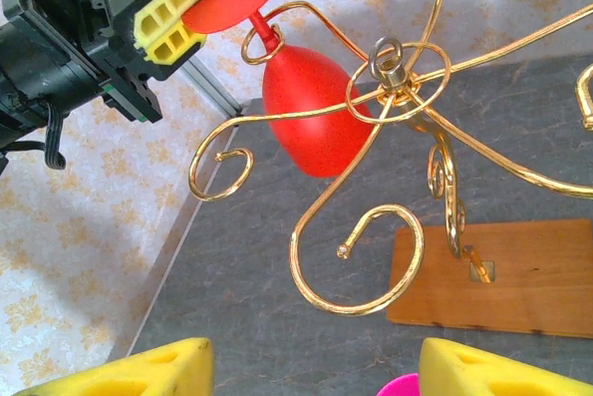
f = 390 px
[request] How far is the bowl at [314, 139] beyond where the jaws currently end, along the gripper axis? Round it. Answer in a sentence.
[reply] Projected onto the approach axis, the distance from the fingertips to the bowl at [314, 139] comes to 22 cm.
